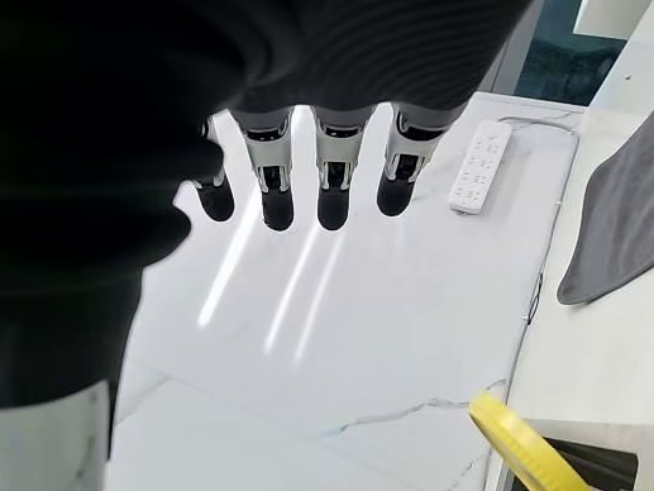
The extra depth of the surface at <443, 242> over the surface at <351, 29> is 79.7 centimetres.
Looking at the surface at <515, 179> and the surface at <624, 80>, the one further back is the surface at <515, 179>.
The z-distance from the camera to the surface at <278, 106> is 9.1 centimetres.
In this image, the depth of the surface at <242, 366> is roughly 81.9 centimetres.
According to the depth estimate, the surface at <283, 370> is 80.3 centimetres from the camera.
